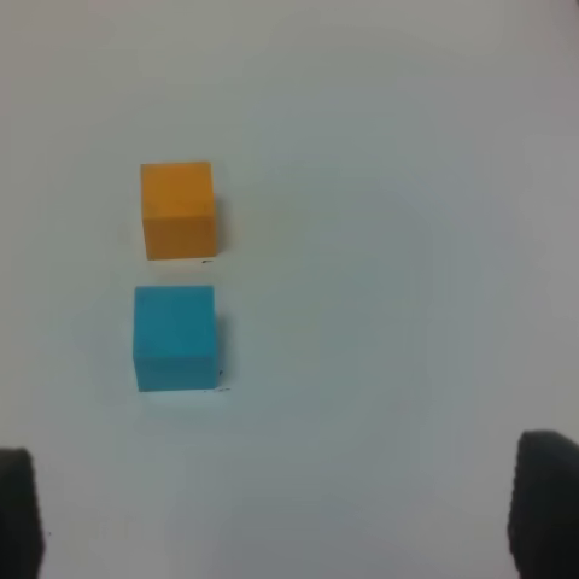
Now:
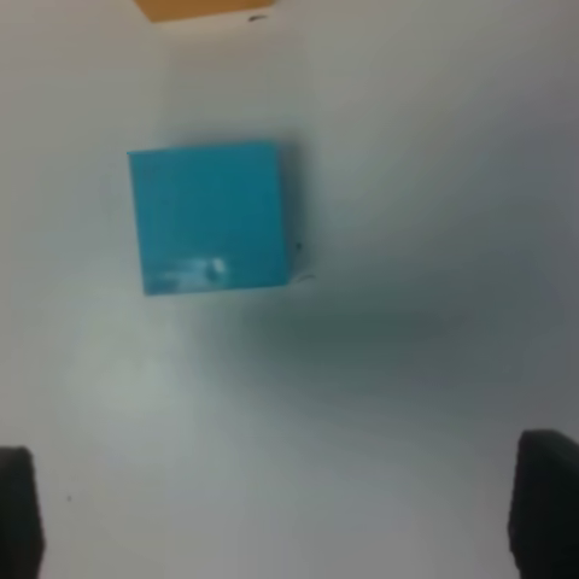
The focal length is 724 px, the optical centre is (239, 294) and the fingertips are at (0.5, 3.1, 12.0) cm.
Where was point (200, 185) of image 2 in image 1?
[172, 304]
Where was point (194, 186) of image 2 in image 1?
[169, 305]
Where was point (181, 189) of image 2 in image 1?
[162, 306]
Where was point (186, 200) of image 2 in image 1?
[164, 311]
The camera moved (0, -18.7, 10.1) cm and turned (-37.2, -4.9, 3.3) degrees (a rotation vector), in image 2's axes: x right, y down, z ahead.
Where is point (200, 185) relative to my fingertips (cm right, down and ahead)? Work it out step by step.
In image 1: (172, 304)
Lens distortion: small
Corrected for the turn = (172, 304) rotated by (37.2, 4.9, -3.3) degrees = (213, -235)
Parallax in y = -235 - 185 = -420 px
Pixels from centre = -235 - 294 = -529 px
Depth = (focal length · move down - pixels from centre · move ahead) / parallax = (724 · (-18.7) - (-529) · 10.1) / (-420) = (-13538.8 - (-5342.9)) / (-420) = -8195.9 / (-420) = 19.5 cm
Right of the camera = (x - centre x) · depth / focal length = (200 - 239) · 19.5 / 724 = -1.1 cm
Down from the camera = (y - centre y) · depth / focal length = (185 - 294) · 19.5 / 724 = -2.9 cm
Offset = (right, down, depth) - fingertips = (-1.1, -2.9, 19.5) - (0.5, 3.1, 12.0) = (-1.6, -6.0, 7.5) cm
If I closed now, would that point be between the fingertips? no
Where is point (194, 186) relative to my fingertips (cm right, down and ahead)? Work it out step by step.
In image 1: (169, 305)
Lens distortion: small
Corrected for the turn = (169, 305) rotated by (37.2, 4.9, -3.3) degrees = (209, -233)
Parallax in y = -233 - 186 = -419 px
Pixels from centre = -233 - 294 = -527 px
Depth = (focal length · move down - pixels from centre · move ahead) / parallax = (724 · (-18.7) - (-527) · 10.1) / (-419) = (-13538.8 - (-5322.7)) / (-419) = -8216.1 / (-419) = 19.6 cm
Right of the camera = (x - centre x) · depth / focal length = (194 - 239) · 19.6 / 724 = -1.2 cm
Down from the camera = (y - centre y) · depth / focal length = (186 - 294) · 19.6 / 724 = -2.9 cm
Offset = (right, down, depth) - fingertips = (-1.2, -2.9, 19.6) - (0.5, 3.1, 12.0) = (-1.7, -6.0, 7.6) cm
If I closed now, would that point be between the fingertips? no
